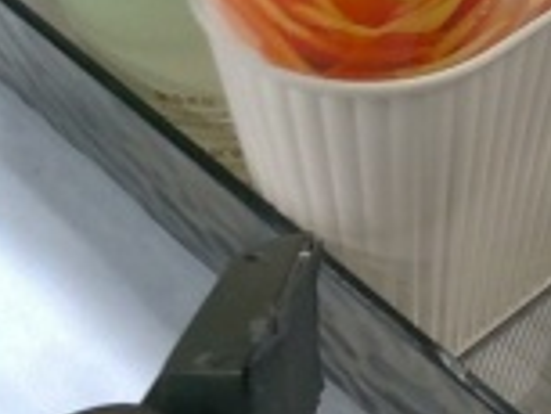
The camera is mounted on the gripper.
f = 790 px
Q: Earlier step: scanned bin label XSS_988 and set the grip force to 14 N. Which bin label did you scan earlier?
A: XSS_988
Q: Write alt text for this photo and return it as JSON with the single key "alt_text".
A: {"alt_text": "Close-up of a white ribbed container with an orange, petal-like top, beside a dark edge and a black gripper finger."}
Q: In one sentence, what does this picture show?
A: It shows a close, slightly blurry view of a white ribbed container with an orange petal-like top, next to a dark diagonal edge and a black gripper finger.
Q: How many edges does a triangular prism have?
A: Nine edges
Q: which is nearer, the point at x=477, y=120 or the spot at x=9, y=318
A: the point at x=477, y=120
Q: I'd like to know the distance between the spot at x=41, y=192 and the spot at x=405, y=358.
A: 153mm
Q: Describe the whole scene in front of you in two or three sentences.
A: A white container with vertical ribs stands at the upper right, with something orange and swirled like flower petals at its top. A dark, streaky strip runs diagonally across the view, with a pale, bright surface to its lower left. A black part that looks like your gripper's finger reaches in from the bottom.
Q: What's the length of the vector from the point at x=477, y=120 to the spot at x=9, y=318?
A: 161mm
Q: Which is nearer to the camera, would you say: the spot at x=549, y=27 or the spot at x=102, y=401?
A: the spot at x=549, y=27
